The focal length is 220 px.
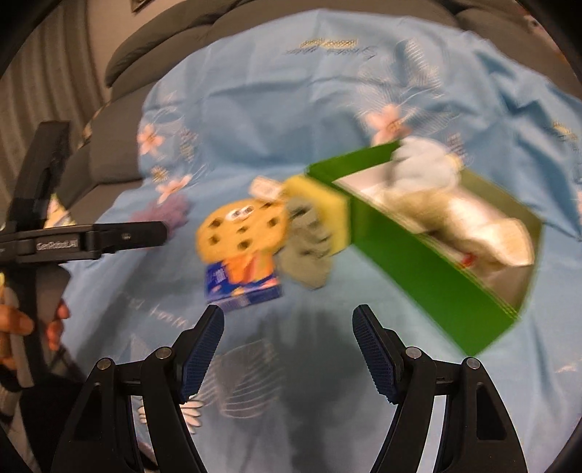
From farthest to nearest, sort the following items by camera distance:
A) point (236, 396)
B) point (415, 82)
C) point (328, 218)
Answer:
point (415, 82), point (328, 218), point (236, 396)

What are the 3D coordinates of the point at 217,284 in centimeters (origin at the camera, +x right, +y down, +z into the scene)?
(-6.9, 3.5, 20.8)

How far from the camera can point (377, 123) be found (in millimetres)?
305

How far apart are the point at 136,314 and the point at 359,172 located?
36.3cm

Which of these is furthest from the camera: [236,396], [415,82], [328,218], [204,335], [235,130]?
[235,130]

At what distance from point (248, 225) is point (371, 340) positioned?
0.731 feet

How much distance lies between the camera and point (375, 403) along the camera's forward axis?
5.18 inches

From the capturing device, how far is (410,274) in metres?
0.18

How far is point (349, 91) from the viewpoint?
0.30 meters

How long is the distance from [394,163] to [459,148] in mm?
164

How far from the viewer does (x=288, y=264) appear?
222 millimetres

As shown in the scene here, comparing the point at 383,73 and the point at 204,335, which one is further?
the point at 383,73

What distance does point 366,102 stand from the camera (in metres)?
0.30

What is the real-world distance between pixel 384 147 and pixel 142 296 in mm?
412

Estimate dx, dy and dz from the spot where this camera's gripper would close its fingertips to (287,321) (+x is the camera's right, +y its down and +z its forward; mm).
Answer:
(-3, 30, 68)

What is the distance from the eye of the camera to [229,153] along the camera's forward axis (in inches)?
18.08

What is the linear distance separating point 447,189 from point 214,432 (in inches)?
14.51

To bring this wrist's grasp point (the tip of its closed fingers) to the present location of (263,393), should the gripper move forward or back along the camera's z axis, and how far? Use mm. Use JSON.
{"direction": "forward", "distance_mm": 21}

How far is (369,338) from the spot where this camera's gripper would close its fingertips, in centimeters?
5.3

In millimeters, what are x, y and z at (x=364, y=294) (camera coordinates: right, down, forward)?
(73, 44, 204)

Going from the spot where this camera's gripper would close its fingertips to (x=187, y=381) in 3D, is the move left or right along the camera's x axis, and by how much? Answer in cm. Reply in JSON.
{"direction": "left", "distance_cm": 3.7}

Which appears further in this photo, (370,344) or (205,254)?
(205,254)

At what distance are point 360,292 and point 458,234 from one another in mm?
108

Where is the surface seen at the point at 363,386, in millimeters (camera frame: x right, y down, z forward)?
(58, 107, 143)

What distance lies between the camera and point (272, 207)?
28.9 cm

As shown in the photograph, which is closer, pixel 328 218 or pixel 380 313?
pixel 380 313

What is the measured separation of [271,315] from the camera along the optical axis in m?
0.20
